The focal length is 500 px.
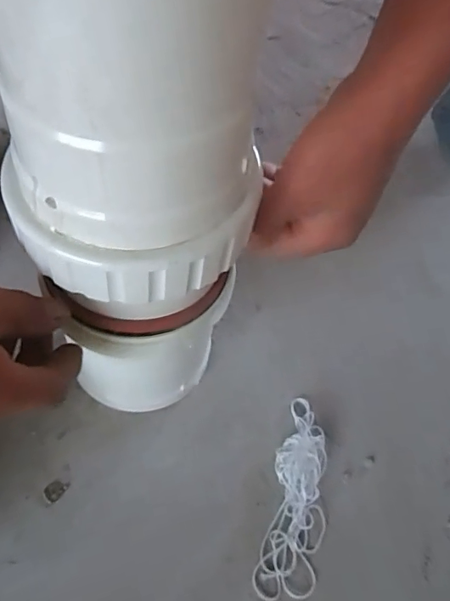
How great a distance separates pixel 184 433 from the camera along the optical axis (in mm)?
388

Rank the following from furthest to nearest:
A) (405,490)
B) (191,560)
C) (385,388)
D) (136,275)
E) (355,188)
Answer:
(385,388)
(405,490)
(191,560)
(355,188)
(136,275)

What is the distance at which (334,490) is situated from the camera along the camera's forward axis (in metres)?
0.382

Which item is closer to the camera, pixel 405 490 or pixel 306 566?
pixel 306 566

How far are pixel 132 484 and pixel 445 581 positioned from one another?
22.1cm

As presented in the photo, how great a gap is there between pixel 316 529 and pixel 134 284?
235mm

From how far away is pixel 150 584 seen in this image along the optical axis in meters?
0.333

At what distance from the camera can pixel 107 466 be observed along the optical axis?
0.366 meters

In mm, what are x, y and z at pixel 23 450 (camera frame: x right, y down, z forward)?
(-154, 114, 363)

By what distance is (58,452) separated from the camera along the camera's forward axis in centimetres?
36.6

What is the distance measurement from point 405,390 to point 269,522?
0.163 meters

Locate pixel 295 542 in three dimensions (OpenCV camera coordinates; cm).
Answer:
(4.6, 16.5, 35.4)

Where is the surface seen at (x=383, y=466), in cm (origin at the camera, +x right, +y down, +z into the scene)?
(11.5, 12.4, 39.6)

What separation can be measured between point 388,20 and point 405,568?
343mm

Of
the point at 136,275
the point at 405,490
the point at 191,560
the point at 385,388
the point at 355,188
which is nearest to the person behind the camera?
the point at 136,275

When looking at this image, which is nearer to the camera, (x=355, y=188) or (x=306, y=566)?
(x=355, y=188)

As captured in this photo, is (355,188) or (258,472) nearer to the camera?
(355,188)

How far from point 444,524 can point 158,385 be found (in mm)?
225

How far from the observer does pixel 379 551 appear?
0.367 metres

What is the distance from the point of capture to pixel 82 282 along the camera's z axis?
9.23 inches

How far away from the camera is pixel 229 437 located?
1.280 ft

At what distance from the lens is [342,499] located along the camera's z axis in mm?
380

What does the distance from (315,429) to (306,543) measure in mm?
81
